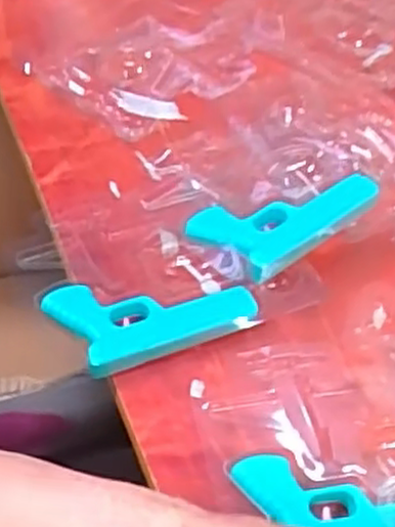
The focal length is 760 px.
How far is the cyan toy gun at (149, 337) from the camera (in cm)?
45.6
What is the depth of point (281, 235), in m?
0.468
